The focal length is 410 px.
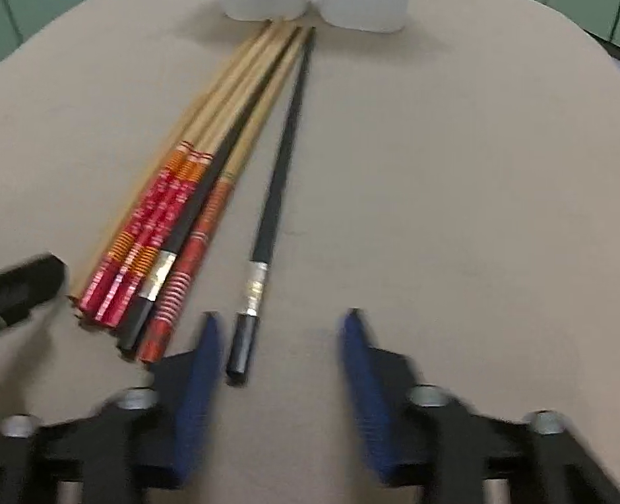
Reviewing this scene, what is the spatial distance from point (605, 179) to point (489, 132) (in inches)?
2.71

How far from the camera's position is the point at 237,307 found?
0.131 meters

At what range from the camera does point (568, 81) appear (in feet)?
0.709

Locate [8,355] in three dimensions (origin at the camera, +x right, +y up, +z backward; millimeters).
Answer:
(-110, -41, -116)

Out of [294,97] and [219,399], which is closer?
[219,399]

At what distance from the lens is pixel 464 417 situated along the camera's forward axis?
7.4 cm

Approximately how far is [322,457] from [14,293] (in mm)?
104

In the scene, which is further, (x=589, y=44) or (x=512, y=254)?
(x=589, y=44)

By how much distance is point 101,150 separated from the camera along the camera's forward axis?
179 mm

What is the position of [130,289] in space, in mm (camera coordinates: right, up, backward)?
(-60, -13, -128)

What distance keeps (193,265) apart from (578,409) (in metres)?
0.142

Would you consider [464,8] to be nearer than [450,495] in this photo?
No

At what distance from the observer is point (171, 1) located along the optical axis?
29.9 cm

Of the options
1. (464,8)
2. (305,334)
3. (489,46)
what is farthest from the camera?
(464,8)

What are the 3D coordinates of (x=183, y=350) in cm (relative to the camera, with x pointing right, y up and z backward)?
(-4.0, -3.2, -12.2)

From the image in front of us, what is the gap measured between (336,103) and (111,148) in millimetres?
117

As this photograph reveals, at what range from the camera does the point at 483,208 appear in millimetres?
154

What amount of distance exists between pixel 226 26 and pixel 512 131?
206 mm

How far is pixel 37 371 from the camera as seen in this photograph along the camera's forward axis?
11.4cm

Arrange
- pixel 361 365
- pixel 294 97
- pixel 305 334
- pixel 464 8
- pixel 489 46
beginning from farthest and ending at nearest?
pixel 464 8 > pixel 489 46 > pixel 294 97 > pixel 305 334 > pixel 361 365

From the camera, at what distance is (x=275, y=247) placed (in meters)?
0.144

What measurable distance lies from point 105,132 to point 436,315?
18.1cm

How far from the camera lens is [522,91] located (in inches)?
8.07
